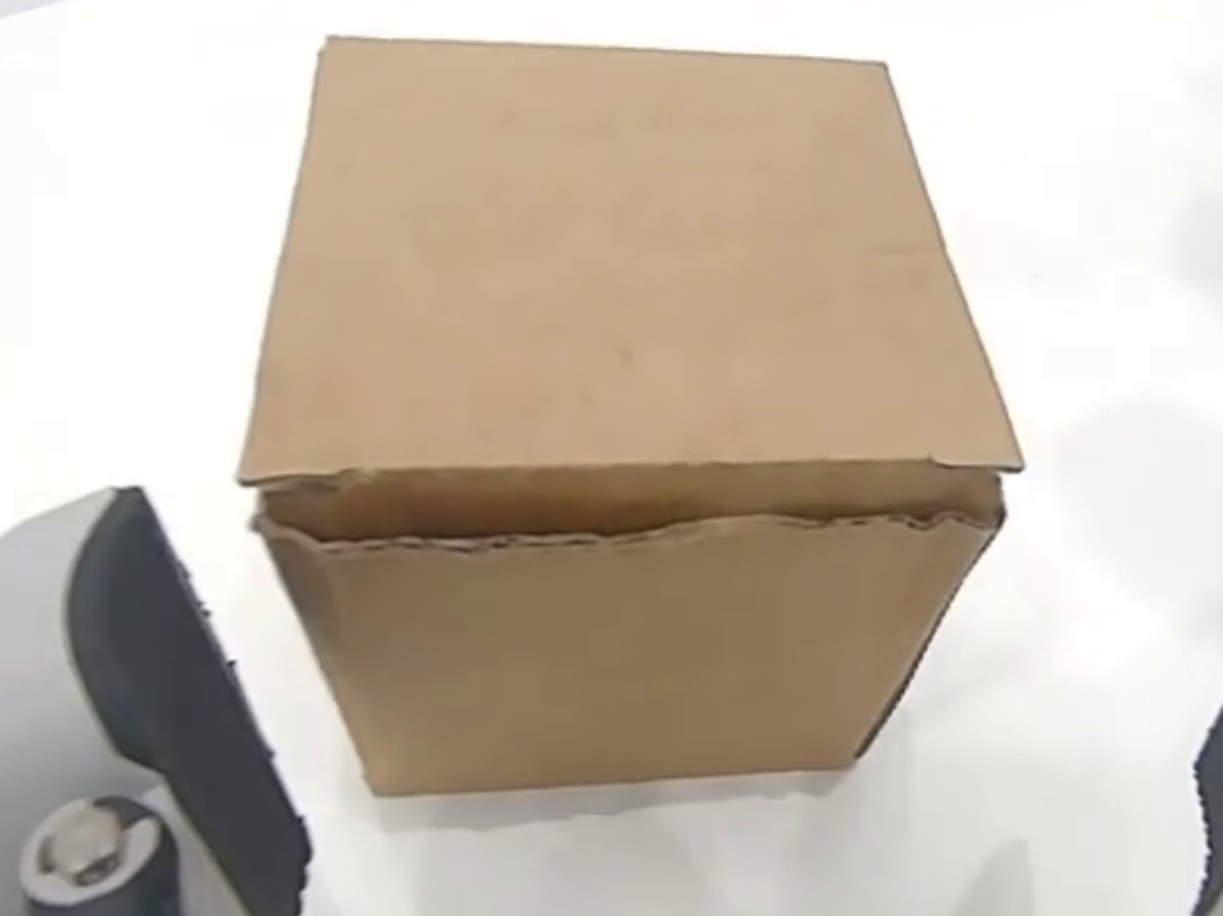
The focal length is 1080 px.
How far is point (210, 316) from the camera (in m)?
0.225
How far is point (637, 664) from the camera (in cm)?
14.2
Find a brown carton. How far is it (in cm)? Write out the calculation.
Location: (628, 454)
Endpoints: (253, 413), (1013, 438)
Size in the image = sqrt((1013 - 253)^2 + (438 - 413)^2) = 760 px
Physical size: about 7.5 cm
Distance = focal length * physical size / size in the image = 1080 * 7.5 / 760 = 10.7 cm
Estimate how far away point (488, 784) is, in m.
0.177
